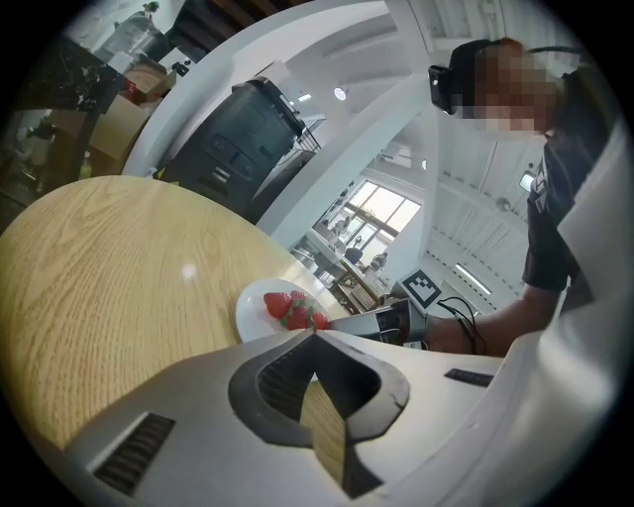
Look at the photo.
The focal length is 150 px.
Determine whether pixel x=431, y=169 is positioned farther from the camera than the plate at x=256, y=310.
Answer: Yes
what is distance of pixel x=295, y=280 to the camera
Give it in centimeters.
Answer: Close to 34.7 cm.
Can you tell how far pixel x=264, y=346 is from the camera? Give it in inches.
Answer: It's 2.9 in away.
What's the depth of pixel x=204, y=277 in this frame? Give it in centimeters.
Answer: Depth: 14.6 cm.
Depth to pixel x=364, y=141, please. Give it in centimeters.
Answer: 73.6 cm from the camera.
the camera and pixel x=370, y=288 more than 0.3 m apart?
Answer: Yes
